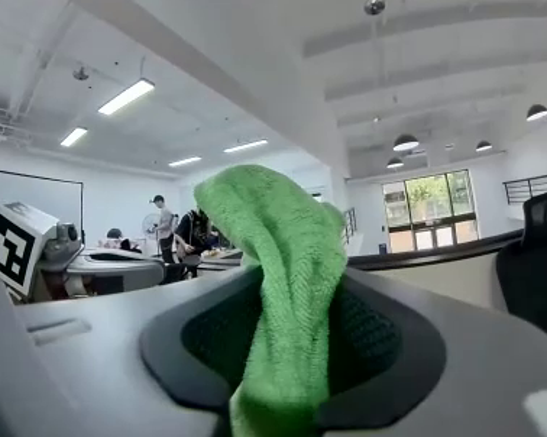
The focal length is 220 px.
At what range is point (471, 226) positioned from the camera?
5.739 m

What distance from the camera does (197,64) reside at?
1.118m

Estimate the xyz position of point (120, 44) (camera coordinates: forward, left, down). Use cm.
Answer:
(219.3, 231.7, -231.5)

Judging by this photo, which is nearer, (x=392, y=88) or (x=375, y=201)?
(x=392, y=88)

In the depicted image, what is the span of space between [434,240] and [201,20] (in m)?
8.261

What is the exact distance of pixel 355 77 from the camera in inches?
139.36

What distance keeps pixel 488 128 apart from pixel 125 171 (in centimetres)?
1129.2

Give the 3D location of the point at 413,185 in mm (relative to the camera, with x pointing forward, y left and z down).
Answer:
(6287, -4575, -900)

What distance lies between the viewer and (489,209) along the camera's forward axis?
511.6 centimetres

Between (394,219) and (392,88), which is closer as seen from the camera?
(392,88)

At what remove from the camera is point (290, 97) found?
2422mm

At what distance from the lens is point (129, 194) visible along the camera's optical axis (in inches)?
236.96

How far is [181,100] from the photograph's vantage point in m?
3.983

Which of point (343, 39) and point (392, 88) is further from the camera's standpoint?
point (392, 88)

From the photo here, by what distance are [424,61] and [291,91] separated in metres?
3.072

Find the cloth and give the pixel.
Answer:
(280, 294)

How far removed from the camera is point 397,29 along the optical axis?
212.5 centimetres

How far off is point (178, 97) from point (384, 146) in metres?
6.018
